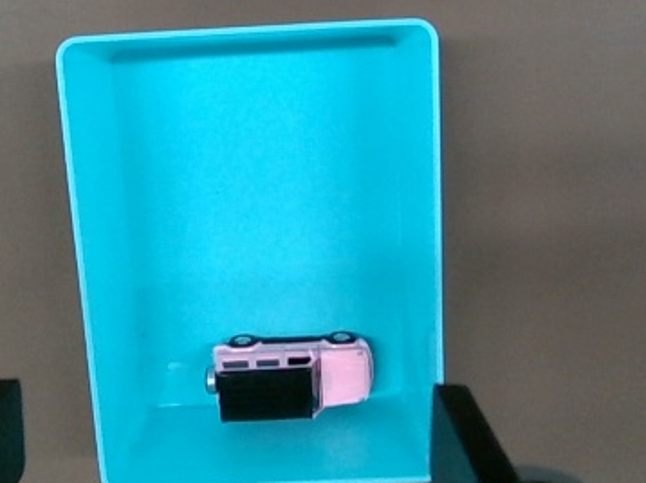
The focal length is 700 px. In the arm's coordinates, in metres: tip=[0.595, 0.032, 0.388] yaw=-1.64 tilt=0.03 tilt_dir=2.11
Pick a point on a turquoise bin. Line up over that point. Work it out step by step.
Turquoise bin: at (251, 168)
Spot straight below the gripper: (272, 157)
Offset right in the picture: about -0.015 m
Offset up in the picture: about -0.008 m
Picture right, in the arm's axes = (cos(yaw), sin(yaw)) = (cos(-1.64), sin(-1.64)) = (-0.069, -0.998)
Picture up, in the arm's axes = (-sin(yaw), cos(yaw)) = (0.998, -0.069)
Move = offset right * picture right + offset up * picture up = -0.015 * (-0.069, -0.998) + (-0.008) * (0.998, -0.069) = (-0.007, 0.016) m
Goal = tip + move = (0.595, 0.032) + (-0.007, 0.016) = (0.588, 0.048) m
Length of the move = sqrt((-0.007)^2 + 0.016^2) = 0.017 m
Lined up before the move (within 0.02 m)? 0.017 < 0.02, so yes
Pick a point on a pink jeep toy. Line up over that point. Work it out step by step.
Pink jeep toy: at (264, 377)
Spot straight below the gripper: (272, 157)
Offset right in the picture: about -0.006 m
Offset up in the picture: about -0.159 m
Picture right, in the arm's axes = (cos(yaw), sin(yaw)) = (cos(-1.64), sin(-1.64)) = (-0.069, -0.998)
Picture up, in the arm's axes = (-sin(yaw), cos(yaw)) = (0.998, -0.069)
Move = offset right * picture right + offset up * picture up = -0.006 * (-0.069, -0.998) + (-0.159) * (0.998, -0.069) = (-0.158, 0.017) m
Goal = tip + move = (0.595, 0.032) + (-0.158, 0.017) = (0.437, 0.049) m
Length of the move = sqrt((-0.158)^2 + 0.017^2) = 0.159 m
Lined up before the move (within 0.02 m)? 0.159 >= 0.02, so no
